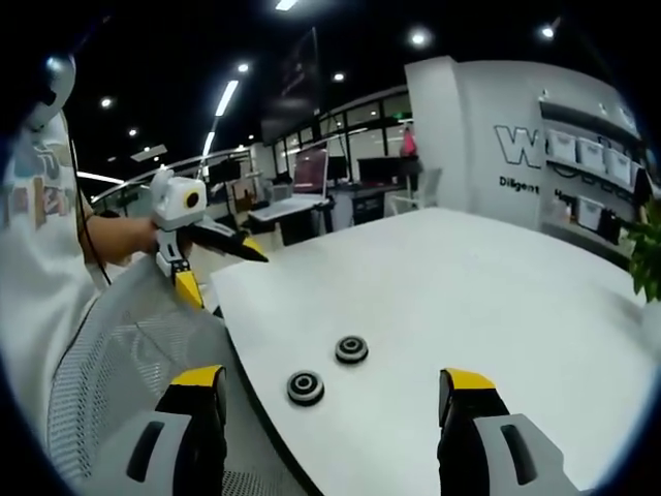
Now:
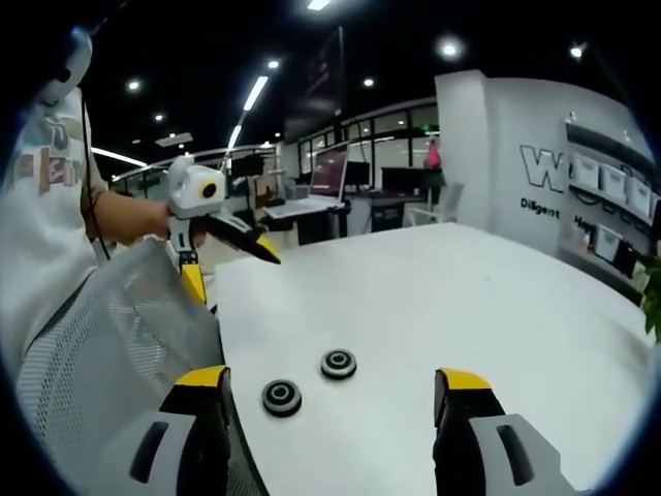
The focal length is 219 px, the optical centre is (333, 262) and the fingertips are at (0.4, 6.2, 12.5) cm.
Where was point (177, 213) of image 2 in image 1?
[162, 225]
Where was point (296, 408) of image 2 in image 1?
[319, 396]
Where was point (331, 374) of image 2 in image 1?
[345, 359]
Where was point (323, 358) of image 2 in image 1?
[337, 345]
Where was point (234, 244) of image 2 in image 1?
[221, 249]
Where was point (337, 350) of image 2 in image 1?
[348, 337]
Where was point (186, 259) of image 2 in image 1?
[178, 268]
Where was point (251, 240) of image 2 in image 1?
[237, 243]
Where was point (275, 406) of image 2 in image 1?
[299, 396]
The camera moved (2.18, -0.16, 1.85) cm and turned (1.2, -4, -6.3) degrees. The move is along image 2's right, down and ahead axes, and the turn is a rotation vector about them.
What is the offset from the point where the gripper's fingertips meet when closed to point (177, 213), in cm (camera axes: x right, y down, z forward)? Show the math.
In image 1: (162, 225)
Lens distortion: too large to triangulate
Depth by eye ≈ 22.6 cm
Right of the camera ≈ -20.3 cm
Down from the camera ≈ -6.4 cm
Offset = (right, down, depth) - fingertips = (-20.3, -6.4, 22.6) - (0.4, 6.2, 12.5) = (-20.7, -12.6, 10.1) cm
Would closing now pinch that exact spot? no
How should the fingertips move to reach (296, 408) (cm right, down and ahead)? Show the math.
In image 1: (319, 396)
Lens distortion: too large to triangulate
Depth by eye ≈ 19.1 cm
Right of the camera ≈ -3.9 cm
Down from the camera ≈ 15.4 cm
Offset = (right, down, depth) - fingertips = (-3.9, 15.4, 19.1) - (0.4, 6.2, 12.5) = (-4.3, 9.2, 6.6) cm
Would closing now pinch that exact spot? no
